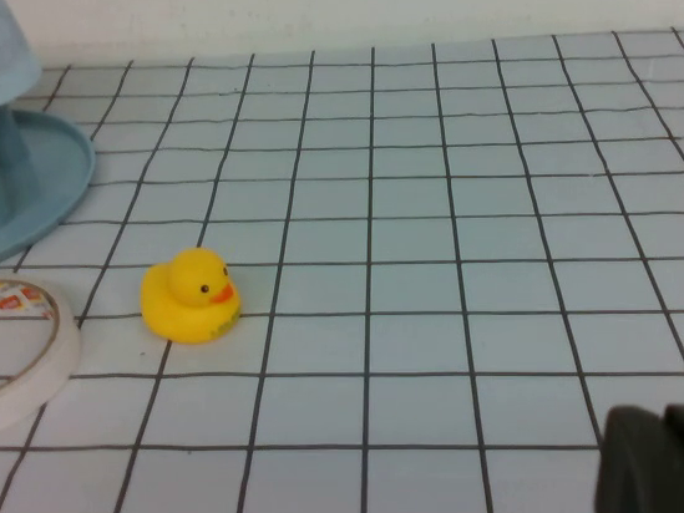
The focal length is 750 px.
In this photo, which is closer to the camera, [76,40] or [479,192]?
[479,192]

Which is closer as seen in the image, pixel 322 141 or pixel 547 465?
pixel 547 465

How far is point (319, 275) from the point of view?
1.117ft

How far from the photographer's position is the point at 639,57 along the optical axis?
486 millimetres

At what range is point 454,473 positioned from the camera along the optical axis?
0.26 metres

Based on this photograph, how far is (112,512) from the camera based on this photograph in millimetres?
256

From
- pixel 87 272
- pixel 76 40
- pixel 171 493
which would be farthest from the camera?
pixel 76 40

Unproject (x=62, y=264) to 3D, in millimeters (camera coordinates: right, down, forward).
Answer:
(-129, 4, 352)

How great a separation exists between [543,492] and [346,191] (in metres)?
0.19

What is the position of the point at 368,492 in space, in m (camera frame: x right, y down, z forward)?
(0.009, 0.081, 0.258)

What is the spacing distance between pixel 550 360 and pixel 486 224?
0.287 feet

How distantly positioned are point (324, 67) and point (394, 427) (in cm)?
28.6

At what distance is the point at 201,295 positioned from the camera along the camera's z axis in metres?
0.30

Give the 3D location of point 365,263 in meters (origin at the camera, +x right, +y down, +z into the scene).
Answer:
(0.011, 0.003, 0.346)

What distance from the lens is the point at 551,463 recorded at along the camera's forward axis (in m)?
0.27

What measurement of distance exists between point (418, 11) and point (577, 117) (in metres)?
0.13

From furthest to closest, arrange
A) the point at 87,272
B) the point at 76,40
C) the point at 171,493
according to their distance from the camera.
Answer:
the point at 76,40 → the point at 87,272 → the point at 171,493

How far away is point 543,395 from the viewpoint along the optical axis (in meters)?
0.29

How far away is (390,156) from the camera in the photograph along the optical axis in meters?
0.41

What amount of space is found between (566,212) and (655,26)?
22.3cm

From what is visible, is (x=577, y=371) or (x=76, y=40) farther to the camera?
(x=76, y=40)

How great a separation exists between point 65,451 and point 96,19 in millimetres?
315

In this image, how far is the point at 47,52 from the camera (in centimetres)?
50.0
